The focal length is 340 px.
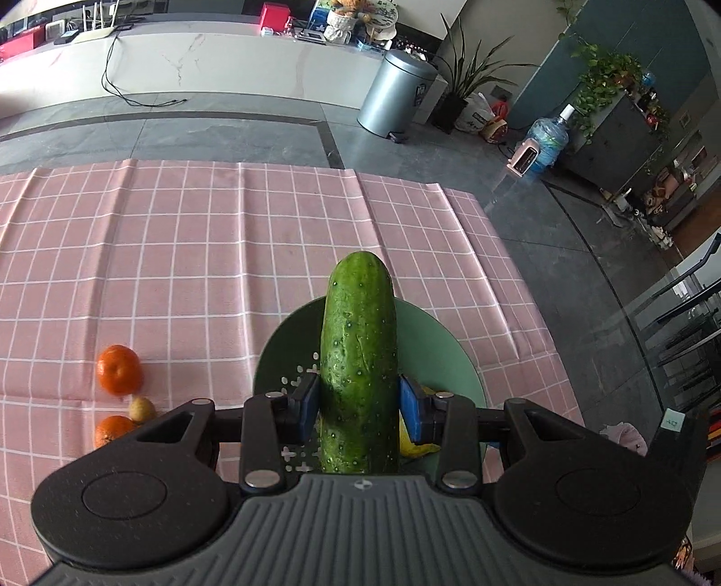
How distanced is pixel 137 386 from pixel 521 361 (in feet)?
1.49

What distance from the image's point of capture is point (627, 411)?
1143 mm

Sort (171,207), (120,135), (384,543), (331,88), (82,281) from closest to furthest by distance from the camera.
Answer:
1. (384,543)
2. (82,281)
3. (171,207)
4. (120,135)
5. (331,88)

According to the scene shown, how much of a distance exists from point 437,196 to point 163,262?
447 millimetres

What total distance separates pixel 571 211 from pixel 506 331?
2100 millimetres

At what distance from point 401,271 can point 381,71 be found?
4.138 feet

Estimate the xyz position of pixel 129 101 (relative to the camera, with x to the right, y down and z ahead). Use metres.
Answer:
(-1.011, -0.869, 1.002)

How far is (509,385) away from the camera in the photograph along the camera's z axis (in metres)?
0.39

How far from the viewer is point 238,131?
111.0 cm

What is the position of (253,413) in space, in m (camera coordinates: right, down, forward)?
(-0.031, 0.032, 0.090)

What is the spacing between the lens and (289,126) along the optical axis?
1236 mm

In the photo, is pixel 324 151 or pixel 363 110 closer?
pixel 324 151

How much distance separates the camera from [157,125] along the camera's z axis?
98.7cm

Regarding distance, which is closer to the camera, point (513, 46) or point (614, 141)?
point (513, 46)

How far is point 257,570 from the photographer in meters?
0.04

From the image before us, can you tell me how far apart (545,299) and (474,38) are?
154.1 centimetres

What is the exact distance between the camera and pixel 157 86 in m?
1.06

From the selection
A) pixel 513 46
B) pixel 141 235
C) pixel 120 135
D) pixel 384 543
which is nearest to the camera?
pixel 384 543

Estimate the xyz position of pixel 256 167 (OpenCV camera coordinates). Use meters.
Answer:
(-0.151, -0.193, 0.438)

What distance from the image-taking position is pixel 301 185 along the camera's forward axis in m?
0.45

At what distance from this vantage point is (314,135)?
49.64 inches

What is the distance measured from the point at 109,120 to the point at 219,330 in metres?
1.32
